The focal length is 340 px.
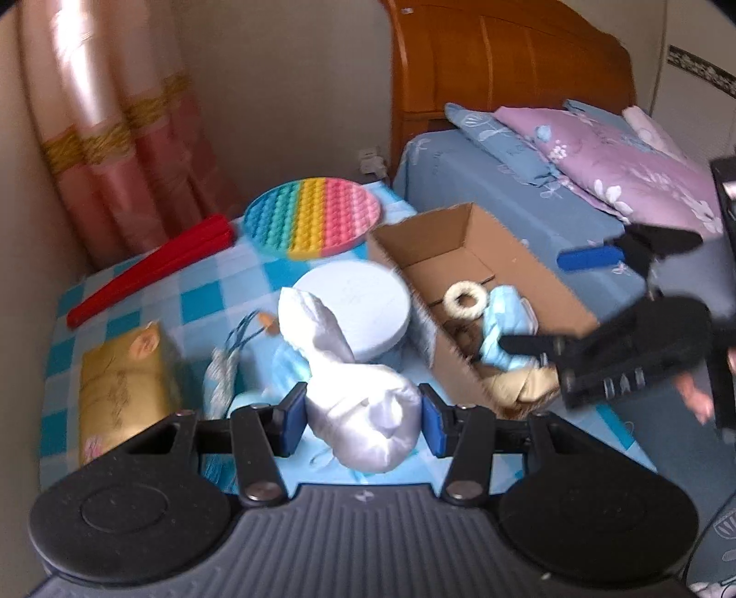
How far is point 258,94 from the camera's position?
906 mm

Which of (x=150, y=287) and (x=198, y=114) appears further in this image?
(x=198, y=114)

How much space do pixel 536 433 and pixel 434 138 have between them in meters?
1.10

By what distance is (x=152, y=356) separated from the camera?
0.800ft

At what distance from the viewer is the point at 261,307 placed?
0.36m

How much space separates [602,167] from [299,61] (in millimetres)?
951

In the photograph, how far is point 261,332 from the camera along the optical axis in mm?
339

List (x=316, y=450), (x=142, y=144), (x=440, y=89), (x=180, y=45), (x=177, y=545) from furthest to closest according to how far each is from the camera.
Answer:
1. (x=440, y=89)
2. (x=180, y=45)
3. (x=142, y=144)
4. (x=316, y=450)
5. (x=177, y=545)

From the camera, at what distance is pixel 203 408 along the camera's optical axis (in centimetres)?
27.9

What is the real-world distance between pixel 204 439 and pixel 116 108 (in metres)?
0.52

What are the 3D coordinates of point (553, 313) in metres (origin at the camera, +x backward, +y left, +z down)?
(-0.298, -0.183, 0.003)

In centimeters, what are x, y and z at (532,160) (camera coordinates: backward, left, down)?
(-82.1, -47.4, -42.1)

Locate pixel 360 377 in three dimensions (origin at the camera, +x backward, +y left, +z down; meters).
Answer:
(-0.132, 0.002, 0.026)

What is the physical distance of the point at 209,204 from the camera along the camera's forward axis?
2.422ft

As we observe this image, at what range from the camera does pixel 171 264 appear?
0.40 meters

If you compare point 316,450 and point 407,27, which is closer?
point 316,450

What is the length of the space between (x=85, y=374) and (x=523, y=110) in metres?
1.15

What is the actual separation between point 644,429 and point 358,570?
751 mm

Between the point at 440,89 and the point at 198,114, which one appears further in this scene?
the point at 440,89

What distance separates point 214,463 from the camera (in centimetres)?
23.1

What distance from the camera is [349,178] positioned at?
1274mm

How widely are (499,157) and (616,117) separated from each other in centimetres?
87.9

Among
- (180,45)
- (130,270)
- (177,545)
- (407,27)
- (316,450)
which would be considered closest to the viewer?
(177,545)
